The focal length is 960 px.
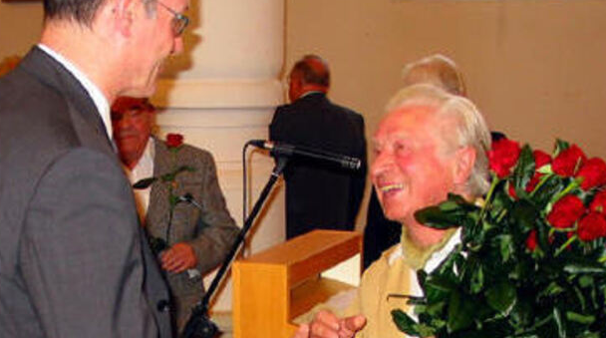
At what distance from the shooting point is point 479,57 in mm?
8158

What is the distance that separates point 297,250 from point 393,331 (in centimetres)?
55

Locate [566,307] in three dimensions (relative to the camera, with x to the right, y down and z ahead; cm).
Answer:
(51, 27, 187)

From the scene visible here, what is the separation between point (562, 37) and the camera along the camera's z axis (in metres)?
8.02

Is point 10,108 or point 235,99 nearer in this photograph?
point 10,108

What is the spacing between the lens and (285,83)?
8489mm

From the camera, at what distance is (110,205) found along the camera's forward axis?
1.57 meters

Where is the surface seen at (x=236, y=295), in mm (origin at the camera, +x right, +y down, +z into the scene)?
(-199, 381, 2890)

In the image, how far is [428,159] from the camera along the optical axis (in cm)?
264

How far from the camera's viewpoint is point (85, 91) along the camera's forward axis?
1776 millimetres

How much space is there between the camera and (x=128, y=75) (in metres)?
1.86

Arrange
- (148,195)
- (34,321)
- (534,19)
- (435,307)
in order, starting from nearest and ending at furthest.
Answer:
(34,321)
(435,307)
(148,195)
(534,19)

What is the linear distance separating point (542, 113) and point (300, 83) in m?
2.69

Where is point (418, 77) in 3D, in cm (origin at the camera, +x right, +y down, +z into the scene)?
(52, -41, 435)

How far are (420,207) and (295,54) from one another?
607 cm

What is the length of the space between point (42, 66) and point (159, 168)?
2.09 m

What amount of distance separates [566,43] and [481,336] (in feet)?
21.6

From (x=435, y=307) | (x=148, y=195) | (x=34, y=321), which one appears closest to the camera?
(x=34, y=321)

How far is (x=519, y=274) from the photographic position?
188 centimetres

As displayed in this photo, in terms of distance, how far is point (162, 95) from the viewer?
4384 mm

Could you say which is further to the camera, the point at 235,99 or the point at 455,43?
the point at 455,43

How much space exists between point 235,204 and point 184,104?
514 millimetres
